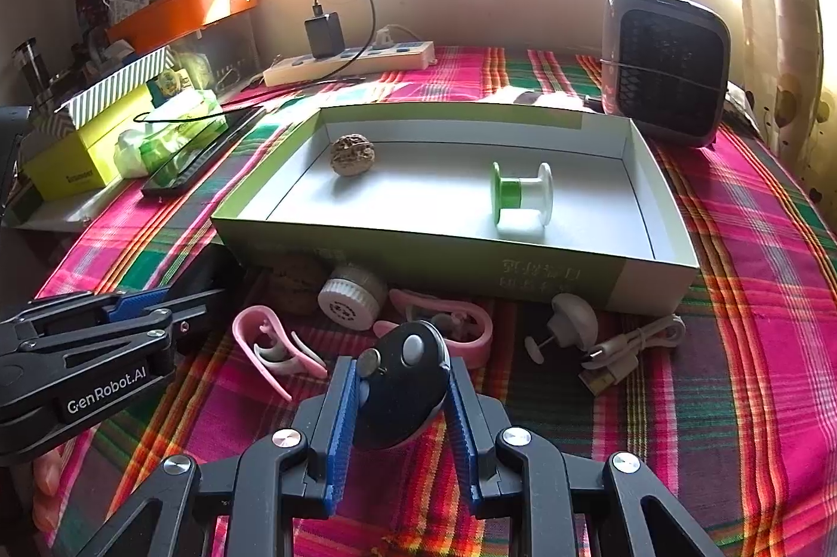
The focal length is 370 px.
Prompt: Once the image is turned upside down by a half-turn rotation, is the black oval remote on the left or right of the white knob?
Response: right

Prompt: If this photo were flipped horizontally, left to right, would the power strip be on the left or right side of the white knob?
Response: right

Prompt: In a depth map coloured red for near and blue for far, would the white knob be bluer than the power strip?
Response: no

